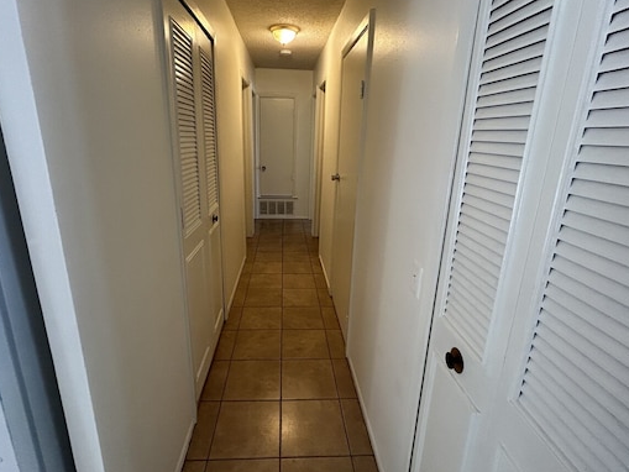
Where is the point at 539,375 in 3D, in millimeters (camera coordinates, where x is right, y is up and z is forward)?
(403, -248, 600)

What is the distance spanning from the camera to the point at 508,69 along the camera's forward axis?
2.12ft

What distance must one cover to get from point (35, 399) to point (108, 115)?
706 mm

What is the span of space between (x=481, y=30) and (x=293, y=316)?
90.1 inches

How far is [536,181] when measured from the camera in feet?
1.90

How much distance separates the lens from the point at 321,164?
12.4ft

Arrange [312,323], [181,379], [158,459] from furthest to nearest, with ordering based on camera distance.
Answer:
[312,323]
[181,379]
[158,459]

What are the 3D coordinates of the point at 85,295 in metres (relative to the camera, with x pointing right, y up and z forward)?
(-0.53, -0.14, 0.70)

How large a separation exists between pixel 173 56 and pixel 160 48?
0.53ft

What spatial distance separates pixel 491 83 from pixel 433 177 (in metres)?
0.30

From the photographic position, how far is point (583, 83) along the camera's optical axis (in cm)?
48

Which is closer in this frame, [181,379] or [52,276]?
[52,276]

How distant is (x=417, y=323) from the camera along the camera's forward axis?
1.08 m

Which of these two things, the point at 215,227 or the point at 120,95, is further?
the point at 215,227

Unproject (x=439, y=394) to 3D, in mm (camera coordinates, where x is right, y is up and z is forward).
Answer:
(355, -453, 945)

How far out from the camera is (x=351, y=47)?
80.4 inches

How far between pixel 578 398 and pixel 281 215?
16.5ft

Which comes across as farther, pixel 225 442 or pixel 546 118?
pixel 225 442

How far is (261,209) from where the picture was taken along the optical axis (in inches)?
210

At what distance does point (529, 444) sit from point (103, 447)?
3.12 ft

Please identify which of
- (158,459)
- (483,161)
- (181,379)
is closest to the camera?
(483,161)

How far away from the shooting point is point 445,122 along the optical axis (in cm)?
87

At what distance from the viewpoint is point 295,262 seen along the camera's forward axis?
3.68 m
